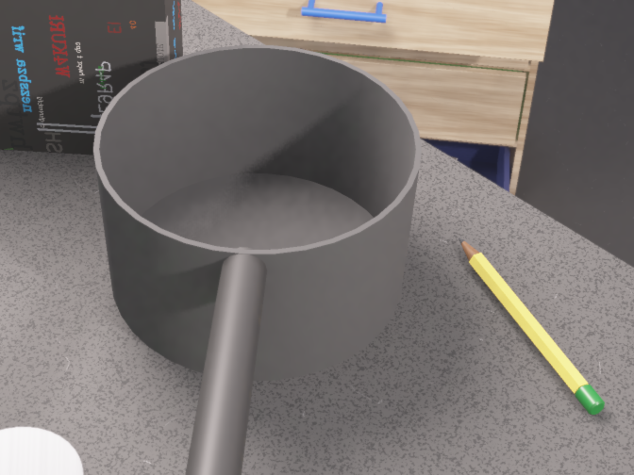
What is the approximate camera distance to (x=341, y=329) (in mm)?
720

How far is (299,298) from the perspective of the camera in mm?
688

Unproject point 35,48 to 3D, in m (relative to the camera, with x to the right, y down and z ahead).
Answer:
(-0.163, -0.109, 0.802)

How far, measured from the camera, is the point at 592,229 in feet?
7.20

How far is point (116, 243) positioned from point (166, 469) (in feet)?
0.39

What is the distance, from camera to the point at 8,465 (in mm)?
313

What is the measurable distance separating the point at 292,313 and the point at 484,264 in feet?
0.46

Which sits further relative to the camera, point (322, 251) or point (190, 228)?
point (190, 228)

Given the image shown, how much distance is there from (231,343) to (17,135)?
0.30 metres

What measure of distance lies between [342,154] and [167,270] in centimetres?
16.8

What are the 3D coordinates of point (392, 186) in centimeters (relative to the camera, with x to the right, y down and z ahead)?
(4.3, -2.9, 78.2)

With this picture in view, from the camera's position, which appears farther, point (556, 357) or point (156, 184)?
point (156, 184)

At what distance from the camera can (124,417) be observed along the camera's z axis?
70.7 cm

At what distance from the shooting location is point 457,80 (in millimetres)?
2026

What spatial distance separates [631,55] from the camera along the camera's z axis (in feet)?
8.34

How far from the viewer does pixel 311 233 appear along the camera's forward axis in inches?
31.73

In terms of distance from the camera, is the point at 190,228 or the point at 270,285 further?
the point at 190,228
